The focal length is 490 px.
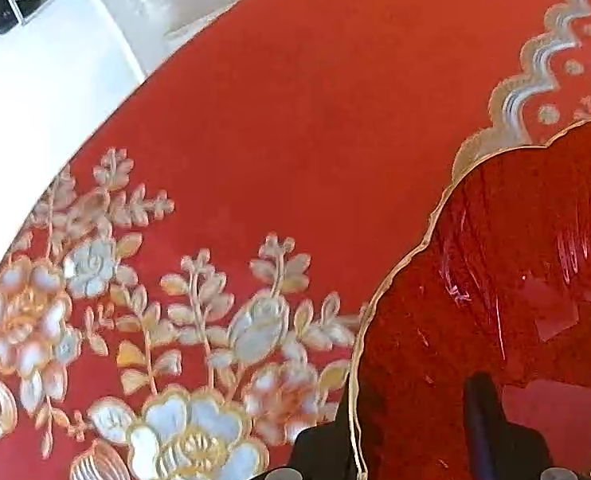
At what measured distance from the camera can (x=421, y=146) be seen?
203 mm

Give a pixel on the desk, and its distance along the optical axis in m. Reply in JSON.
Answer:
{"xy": [342, 69], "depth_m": 0.234}

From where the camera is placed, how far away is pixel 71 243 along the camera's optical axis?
0.676ft

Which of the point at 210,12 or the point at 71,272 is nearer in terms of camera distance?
the point at 71,272

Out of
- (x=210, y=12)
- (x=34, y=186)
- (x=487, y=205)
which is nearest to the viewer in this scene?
(x=487, y=205)

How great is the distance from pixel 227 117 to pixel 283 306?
0.332 ft

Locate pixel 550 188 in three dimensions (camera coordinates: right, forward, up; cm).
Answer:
(7.0, 12.2, 1.5)

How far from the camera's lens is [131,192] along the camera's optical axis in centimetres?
21.5

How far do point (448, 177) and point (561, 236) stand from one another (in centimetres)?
7.2

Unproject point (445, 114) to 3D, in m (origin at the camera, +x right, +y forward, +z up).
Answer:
(0.066, 0.210, 0.058)

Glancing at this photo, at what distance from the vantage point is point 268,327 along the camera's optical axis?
0.568 feet

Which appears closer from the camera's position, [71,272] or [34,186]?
[71,272]

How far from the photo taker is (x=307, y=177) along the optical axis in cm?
20.3

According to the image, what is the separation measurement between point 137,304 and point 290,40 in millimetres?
157

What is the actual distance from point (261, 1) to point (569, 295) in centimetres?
24.5

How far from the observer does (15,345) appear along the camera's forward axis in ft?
0.612

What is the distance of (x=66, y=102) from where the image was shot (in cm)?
142.8

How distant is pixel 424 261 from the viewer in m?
0.107
